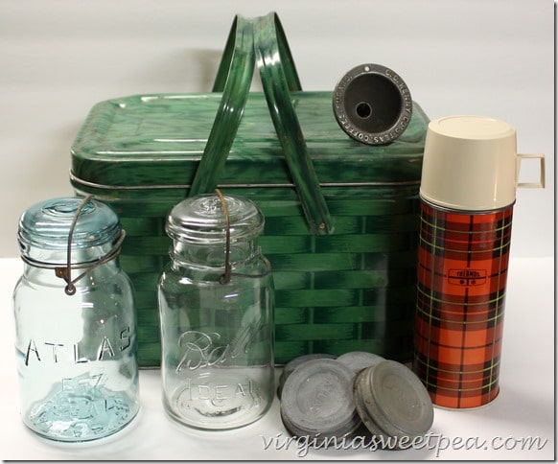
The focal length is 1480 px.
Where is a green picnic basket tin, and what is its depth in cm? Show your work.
Position in the image: (289, 183)
Edge pixels: (107, 100), (412, 284)
Size in the image = √((412 - 107)² + (284 - 100)²) = 356 px
Physical size ≈ 31.9 cm
Depth = focal length · physical size / size in the image = 1480 · 31.9 / 356 = 132.6 cm
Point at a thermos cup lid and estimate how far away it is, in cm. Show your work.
Position in the image: (471, 163)
Edge pixels: (424, 157), (543, 174)
Size in the image = √((543 - 424)² + (174 - 157)²) = 120 px
Physical size ≈ 10.1 cm
Depth = focal length · physical size / size in the image = 1480 · 10.1 / 120 = 124.6 cm
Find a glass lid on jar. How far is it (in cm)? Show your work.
Position in the image: (60, 220)
Edge pixels: (19, 226), (119, 221)
Size in the image = √((119 - 19)² + (226 - 221)²) = 100 px
Physical size ≈ 8.3 cm
Depth = focal length · physical size / size in the image = 1480 · 8.3 / 100 = 122.8 cm
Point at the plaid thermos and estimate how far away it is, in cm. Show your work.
Position in the image: (465, 257)
Edge pixels: (453, 406), (474, 116)
Size in the image = √((474 - 453)² + (406 - 116)²) = 291 px
Physical size ≈ 25.1 cm
Depth = focal length · physical size / size in the image = 1480 · 25.1 / 291 = 127.7 cm
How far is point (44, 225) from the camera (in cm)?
122.9
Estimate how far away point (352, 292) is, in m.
1.351
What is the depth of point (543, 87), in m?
1.622
